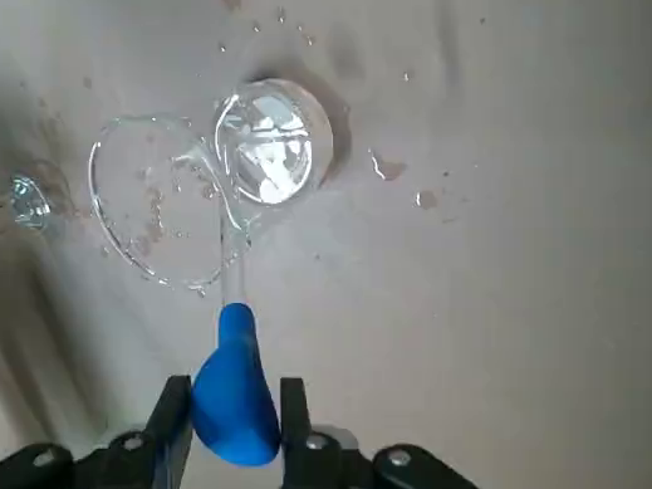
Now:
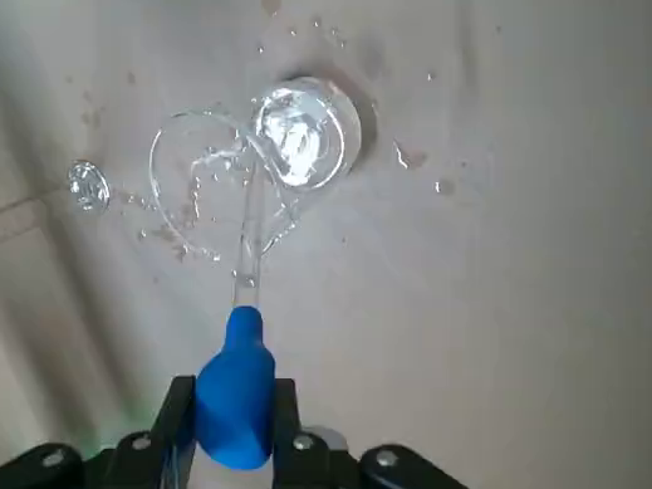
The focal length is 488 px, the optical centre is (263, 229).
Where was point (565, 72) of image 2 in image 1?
[557, 70]
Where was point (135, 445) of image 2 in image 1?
on the gripper
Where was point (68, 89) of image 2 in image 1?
[22, 95]
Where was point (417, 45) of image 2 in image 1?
[392, 42]
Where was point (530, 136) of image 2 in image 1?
[519, 142]
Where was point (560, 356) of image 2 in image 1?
[555, 383]
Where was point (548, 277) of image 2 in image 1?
[540, 297]
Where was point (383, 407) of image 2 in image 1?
[365, 435]
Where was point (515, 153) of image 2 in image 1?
[502, 162]
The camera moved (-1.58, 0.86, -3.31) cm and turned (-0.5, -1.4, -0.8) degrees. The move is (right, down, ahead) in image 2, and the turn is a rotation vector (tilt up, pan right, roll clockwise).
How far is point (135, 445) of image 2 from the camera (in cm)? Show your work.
Same point in image 1: it moves with the camera, so can't triangulate
Depth ≈ 10.6 cm
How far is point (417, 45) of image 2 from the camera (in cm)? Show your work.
Same point in image 1: (392, 42)
Lens distortion: small
Without the rotation = (392, 42) rotated by (0.5, 1.4, 0.8) degrees = (408, 38)
Shift in x = 408 − 417 = -9 px, too small to triangulate
Depth ≈ 29.6 cm
